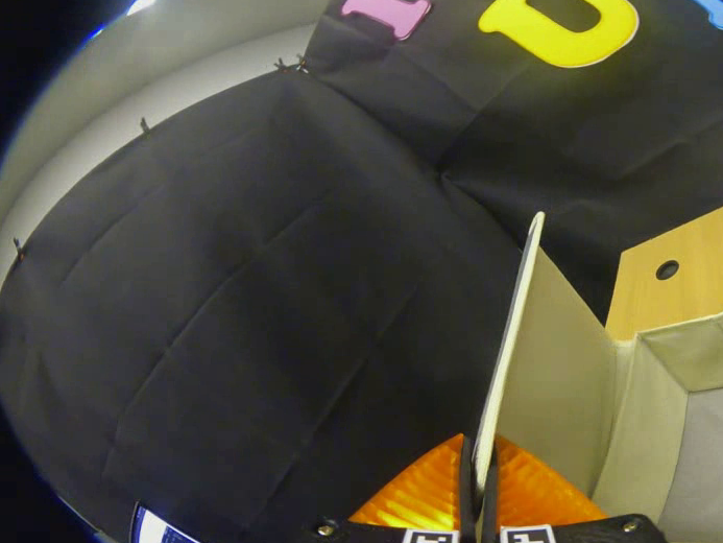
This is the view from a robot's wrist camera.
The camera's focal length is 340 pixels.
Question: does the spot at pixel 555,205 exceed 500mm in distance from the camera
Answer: Yep

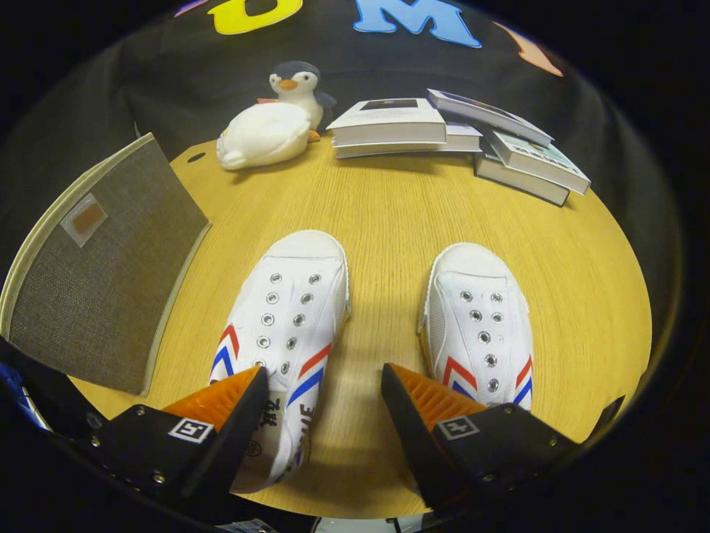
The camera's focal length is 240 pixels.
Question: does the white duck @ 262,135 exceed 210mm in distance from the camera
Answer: Yep

